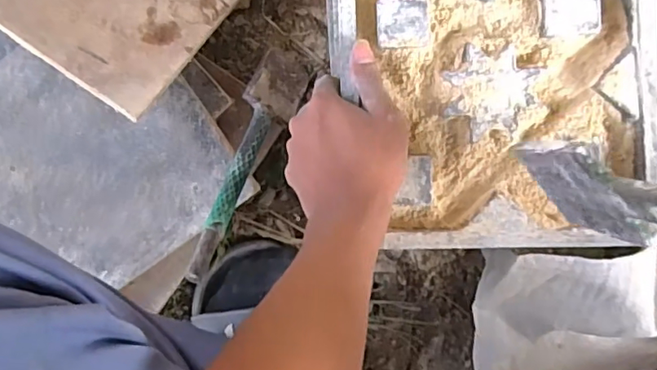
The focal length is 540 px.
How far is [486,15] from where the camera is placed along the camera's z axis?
431 millimetres

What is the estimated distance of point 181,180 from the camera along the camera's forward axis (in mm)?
490

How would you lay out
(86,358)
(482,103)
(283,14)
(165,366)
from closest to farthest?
(86,358)
(165,366)
(482,103)
(283,14)

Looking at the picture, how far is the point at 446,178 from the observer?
44.2cm

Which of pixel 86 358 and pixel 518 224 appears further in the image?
pixel 518 224

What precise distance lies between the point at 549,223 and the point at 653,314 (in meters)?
0.126

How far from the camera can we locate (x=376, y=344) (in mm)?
584

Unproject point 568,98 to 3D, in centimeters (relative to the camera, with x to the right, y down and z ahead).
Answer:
(17.8, -6.8, 43.6)

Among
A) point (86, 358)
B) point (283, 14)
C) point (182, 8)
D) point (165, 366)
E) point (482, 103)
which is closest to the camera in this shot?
point (86, 358)

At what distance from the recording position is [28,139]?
0.482 meters

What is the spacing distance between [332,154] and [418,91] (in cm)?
9.2

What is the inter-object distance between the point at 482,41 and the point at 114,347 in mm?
336

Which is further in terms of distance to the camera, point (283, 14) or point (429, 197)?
point (283, 14)

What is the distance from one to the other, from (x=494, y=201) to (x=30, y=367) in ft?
1.110

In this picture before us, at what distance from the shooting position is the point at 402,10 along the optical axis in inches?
16.39

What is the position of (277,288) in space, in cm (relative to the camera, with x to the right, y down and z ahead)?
(-3.2, 6.1, 33.3)

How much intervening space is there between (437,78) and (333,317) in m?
0.216

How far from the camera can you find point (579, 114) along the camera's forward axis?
43.3 centimetres

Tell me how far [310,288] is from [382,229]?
0.076m

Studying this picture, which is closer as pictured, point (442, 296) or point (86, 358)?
point (86, 358)

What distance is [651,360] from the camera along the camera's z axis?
0.578 m

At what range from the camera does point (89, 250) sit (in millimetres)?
495

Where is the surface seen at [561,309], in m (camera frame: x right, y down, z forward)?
(0.186, 0.099, 0.491)
